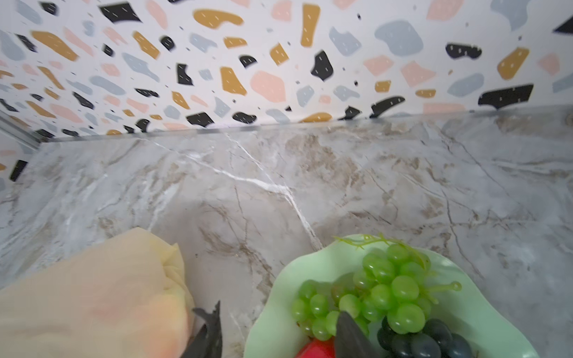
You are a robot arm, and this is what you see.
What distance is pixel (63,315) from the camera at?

169 millimeters

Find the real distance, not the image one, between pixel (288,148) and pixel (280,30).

154 millimeters

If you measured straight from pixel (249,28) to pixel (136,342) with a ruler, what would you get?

349 millimeters

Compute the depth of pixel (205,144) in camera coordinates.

446 millimeters

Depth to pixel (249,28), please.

318 millimeters

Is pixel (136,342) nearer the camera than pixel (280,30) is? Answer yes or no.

yes

